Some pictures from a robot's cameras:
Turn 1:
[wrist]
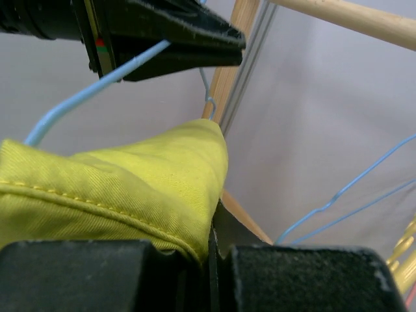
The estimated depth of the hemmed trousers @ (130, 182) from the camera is 7.1 cm.
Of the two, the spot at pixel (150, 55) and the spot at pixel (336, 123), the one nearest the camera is the spot at pixel (150, 55).
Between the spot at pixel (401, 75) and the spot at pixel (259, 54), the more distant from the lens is the spot at pixel (259, 54).
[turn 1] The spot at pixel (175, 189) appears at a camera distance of 8.9 cm.
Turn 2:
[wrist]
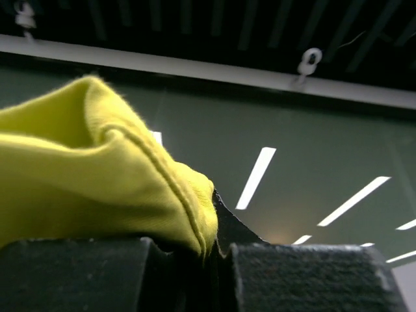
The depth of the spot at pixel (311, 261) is 3.3 cm.
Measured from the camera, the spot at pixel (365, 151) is 118.7 cm away.
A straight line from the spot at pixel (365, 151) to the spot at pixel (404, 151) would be 22.5 cm long.
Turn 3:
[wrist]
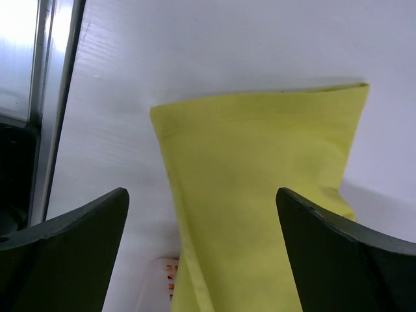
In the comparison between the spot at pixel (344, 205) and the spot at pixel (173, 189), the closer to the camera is the spot at pixel (173, 189).
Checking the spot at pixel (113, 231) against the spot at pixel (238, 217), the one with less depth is the spot at pixel (113, 231).
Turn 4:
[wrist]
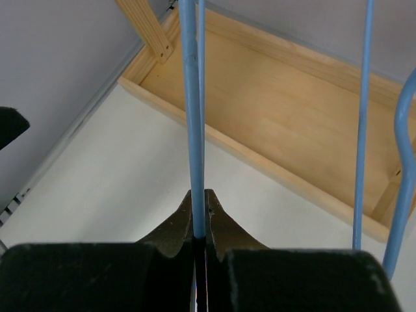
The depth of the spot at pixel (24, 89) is 51.5 cm.
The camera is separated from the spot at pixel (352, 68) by 44.0 cm.
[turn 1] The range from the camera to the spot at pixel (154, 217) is 7.1 cm.
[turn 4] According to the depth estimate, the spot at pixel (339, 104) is 47.3 cm from the camera.
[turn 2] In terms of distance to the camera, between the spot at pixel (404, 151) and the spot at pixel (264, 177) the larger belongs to the spot at pixel (404, 151).
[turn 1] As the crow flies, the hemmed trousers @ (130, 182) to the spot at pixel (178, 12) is 12.7 cm.
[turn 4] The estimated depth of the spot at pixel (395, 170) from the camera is 42.2 cm.
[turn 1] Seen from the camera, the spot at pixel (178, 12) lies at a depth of 15.4 cm.
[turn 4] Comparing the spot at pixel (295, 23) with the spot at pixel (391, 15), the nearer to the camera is the spot at pixel (391, 15).
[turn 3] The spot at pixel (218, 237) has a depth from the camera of 29.1 cm.
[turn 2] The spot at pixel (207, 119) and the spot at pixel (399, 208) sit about 90.1 cm from each other.
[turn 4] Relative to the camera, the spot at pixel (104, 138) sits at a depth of 56.4 cm.
